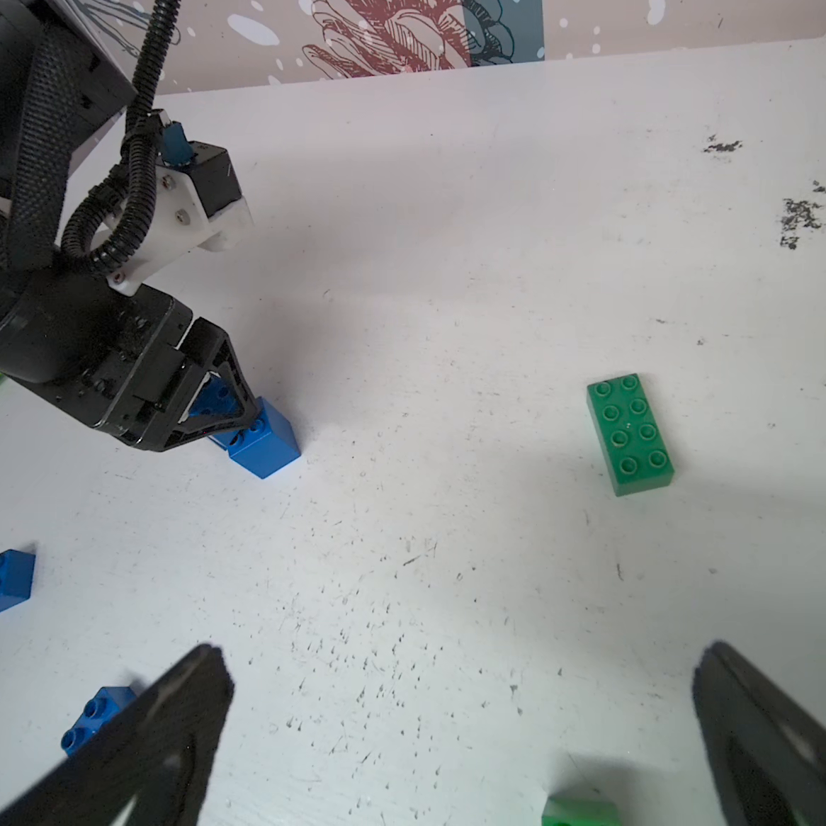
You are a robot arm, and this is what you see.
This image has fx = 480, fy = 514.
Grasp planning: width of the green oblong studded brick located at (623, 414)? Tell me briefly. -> I'd say 3.3 centimeters.
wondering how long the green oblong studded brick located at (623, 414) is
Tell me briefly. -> Best guess, 6.5 centimeters.
